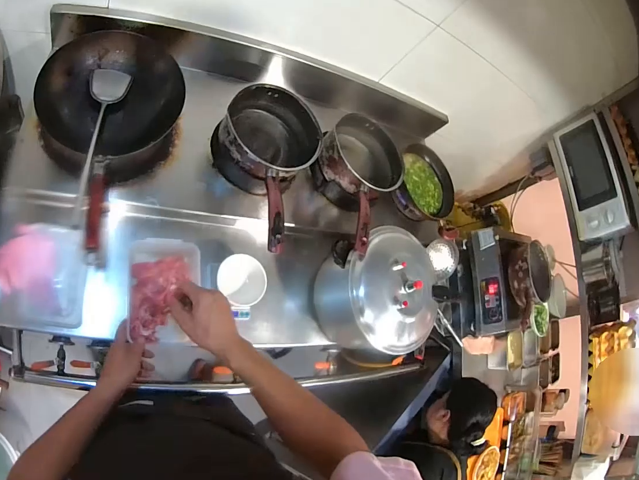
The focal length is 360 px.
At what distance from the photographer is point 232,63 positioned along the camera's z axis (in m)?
0.868

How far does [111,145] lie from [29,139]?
19.5 cm

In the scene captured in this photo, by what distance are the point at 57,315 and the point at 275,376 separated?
0.475m

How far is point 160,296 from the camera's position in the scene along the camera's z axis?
0.681 meters

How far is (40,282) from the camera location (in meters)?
0.557

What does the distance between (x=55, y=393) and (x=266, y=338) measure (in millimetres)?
892

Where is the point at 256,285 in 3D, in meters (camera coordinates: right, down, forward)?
(-0.138, 0.102, 0.777)

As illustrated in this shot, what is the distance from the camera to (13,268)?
0.525m

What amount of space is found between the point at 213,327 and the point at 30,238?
46.4 cm

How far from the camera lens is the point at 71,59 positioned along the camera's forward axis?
56.8cm

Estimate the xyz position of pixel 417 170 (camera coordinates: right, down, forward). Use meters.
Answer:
(0.331, -0.222, 1.135)

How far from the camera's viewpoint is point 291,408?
1.459ft

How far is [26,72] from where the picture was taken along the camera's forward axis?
2.235 ft

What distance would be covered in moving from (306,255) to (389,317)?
0.271 metres

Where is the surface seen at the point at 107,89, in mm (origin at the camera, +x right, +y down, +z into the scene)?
(-459, -337, 638)

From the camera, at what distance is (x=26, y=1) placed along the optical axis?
53.3 cm

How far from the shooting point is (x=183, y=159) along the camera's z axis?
77.8cm
